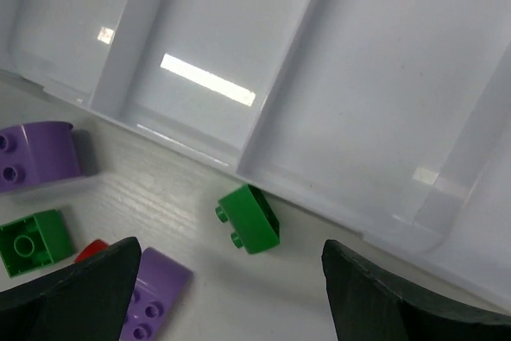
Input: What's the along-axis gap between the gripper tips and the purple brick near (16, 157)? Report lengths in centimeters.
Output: It's 4.7 centimeters.
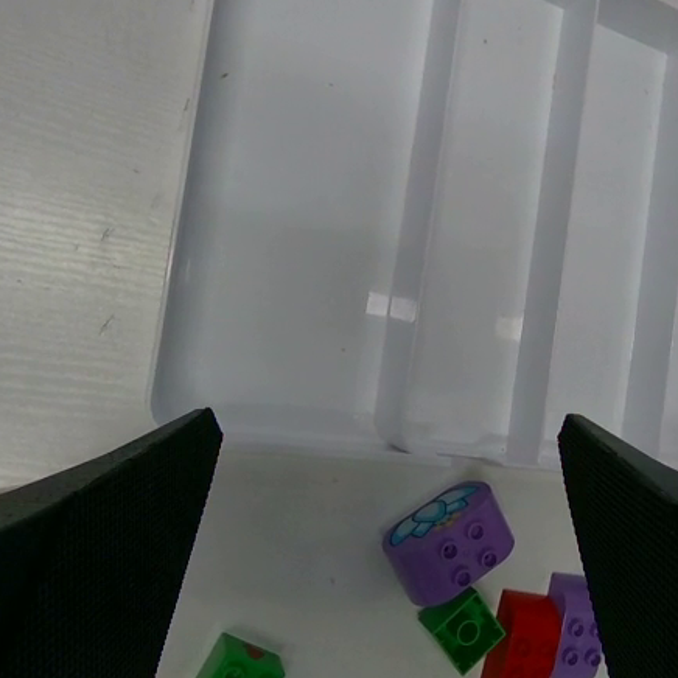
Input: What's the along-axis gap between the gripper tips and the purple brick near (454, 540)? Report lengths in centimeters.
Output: It's 3.2 centimeters.
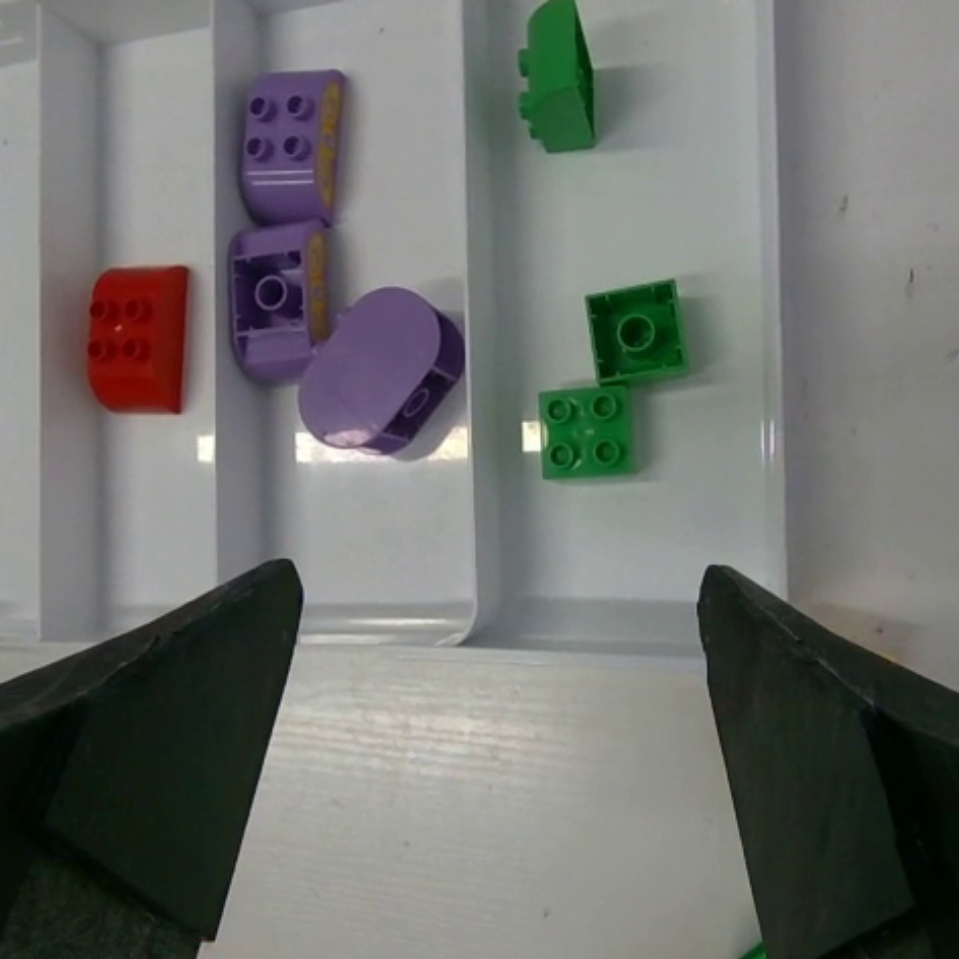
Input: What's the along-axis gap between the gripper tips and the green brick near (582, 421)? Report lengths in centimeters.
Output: It's 11.7 centimeters.
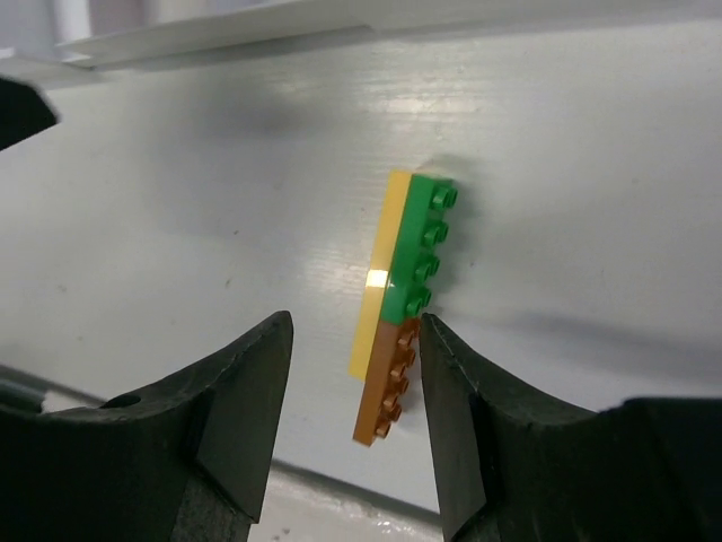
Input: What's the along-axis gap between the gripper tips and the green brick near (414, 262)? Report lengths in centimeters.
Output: It's 3.9 centimeters.
